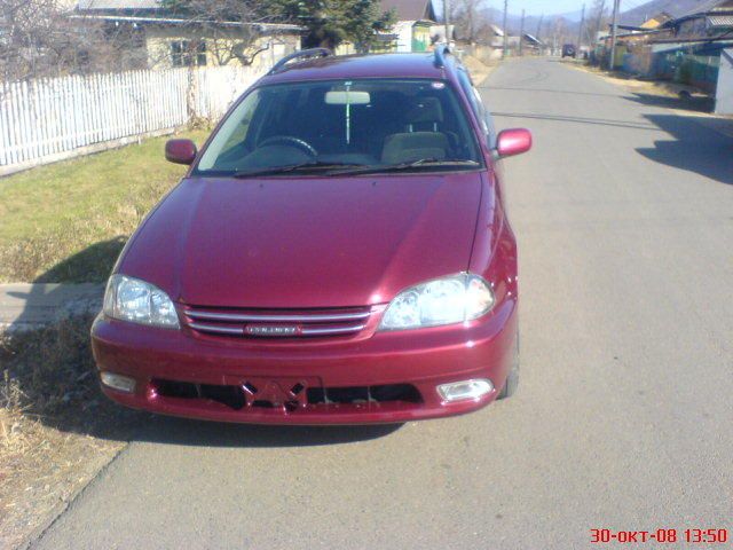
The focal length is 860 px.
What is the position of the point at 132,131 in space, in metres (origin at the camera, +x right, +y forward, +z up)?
(-4.16, 15.32, 2.55)

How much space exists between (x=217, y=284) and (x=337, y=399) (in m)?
0.70

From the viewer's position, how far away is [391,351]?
11.4 feet

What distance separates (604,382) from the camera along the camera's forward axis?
470 centimetres

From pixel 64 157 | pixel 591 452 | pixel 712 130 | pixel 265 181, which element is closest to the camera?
pixel 591 452

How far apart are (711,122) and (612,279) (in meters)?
15.3

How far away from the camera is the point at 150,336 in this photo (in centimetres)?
368

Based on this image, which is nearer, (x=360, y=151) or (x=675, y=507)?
(x=675, y=507)

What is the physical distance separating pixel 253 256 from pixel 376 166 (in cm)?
123

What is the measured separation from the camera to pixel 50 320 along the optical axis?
5574 millimetres

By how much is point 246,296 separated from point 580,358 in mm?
2312

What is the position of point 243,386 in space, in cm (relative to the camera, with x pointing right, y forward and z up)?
(-51, 358, -46)

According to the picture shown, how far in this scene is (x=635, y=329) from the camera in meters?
5.51

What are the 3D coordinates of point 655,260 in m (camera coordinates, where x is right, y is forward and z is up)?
(2.41, 7.19, 0.12)

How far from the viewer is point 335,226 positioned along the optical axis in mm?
4027

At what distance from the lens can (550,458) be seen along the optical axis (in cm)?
386

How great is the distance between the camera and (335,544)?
3.25m

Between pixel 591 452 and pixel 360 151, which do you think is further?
pixel 360 151

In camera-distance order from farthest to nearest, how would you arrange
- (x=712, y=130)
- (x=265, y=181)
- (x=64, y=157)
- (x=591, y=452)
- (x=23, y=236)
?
(x=712, y=130) → (x=64, y=157) → (x=23, y=236) → (x=265, y=181) → (x=591, y=452)

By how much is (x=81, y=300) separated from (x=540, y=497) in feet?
11.8

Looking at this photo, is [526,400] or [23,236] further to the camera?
[23,236]

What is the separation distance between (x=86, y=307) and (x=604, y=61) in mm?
59579

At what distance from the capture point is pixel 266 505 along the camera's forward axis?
353cm
